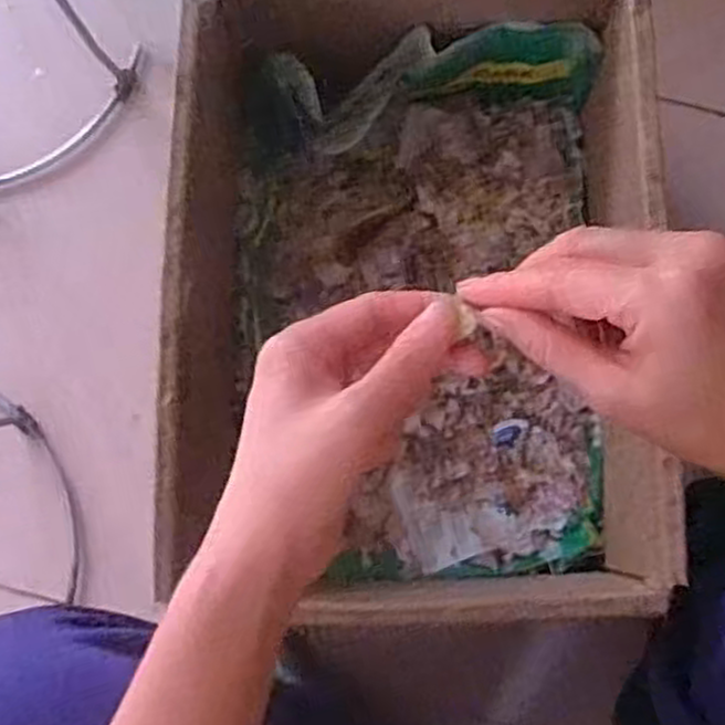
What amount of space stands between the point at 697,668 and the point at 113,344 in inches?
22.87

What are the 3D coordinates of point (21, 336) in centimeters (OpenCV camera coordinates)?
(-31.5, -2.4, 81.7)

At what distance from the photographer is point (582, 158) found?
76.1 cm

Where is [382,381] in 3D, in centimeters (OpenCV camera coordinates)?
(0.8, 0.7, 31.3)

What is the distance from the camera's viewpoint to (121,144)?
841 millimetres

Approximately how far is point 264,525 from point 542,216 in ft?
1.780

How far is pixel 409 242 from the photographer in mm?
774

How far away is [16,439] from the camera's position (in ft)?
2.611

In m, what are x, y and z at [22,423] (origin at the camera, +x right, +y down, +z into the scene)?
(-0.306, 0.056, 0.798)

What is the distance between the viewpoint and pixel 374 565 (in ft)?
2.341

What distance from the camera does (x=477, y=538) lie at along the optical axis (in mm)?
714

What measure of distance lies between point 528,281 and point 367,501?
452mm

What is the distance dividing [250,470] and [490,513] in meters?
0.450

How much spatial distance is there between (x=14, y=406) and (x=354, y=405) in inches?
22.95

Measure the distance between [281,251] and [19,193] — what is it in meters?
0.267

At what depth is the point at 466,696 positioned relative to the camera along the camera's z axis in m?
0.735

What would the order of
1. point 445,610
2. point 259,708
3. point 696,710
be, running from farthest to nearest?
1. point 696,710
2. point 445,610
3. point 259,708

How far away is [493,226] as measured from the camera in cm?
77.9

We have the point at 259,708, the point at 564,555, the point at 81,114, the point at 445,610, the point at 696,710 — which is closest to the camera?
the point at 259,708

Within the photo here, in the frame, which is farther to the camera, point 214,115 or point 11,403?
point 11,403

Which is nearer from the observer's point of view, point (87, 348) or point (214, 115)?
point (214, 115)

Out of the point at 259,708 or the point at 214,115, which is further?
the point at 214,115

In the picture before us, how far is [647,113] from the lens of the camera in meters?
0.583
